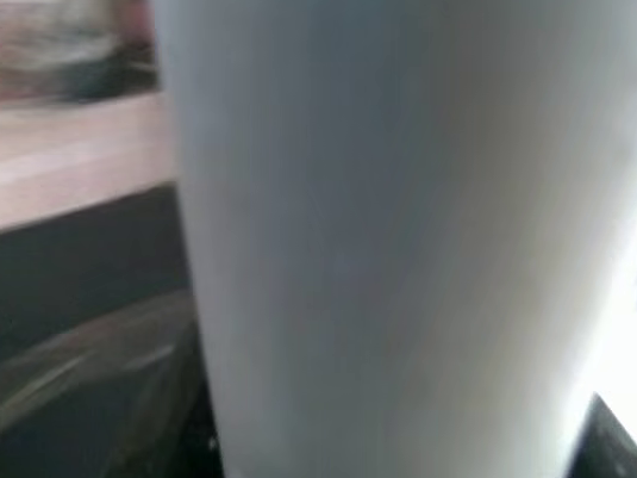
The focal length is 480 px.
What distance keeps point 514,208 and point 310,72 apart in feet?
0.084

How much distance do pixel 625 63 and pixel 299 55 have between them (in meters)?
0.032

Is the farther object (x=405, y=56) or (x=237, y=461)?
(x=237, y=461)

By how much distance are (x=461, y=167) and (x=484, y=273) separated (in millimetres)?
13

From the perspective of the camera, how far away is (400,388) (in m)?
0.060

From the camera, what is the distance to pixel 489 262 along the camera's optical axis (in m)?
0.053

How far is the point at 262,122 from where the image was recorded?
50mm

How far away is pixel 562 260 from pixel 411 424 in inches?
1.09

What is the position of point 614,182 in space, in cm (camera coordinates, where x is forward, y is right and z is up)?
(5.2, 3.2, 0.6)

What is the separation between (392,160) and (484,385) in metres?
0.032

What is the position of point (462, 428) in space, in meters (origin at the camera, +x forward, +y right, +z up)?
(0.063, 0.019, -0.025)

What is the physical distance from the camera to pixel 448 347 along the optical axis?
5.8 centimetres

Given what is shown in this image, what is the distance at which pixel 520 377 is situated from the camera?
61mm

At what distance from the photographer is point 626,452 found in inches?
2.55

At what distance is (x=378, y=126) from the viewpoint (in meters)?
0.047

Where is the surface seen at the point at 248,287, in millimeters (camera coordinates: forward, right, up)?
(60, -9, -6)

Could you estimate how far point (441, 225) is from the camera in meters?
0.051

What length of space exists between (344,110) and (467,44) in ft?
0.041

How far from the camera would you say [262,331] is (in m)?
0.061

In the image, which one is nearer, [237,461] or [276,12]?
[276,12]
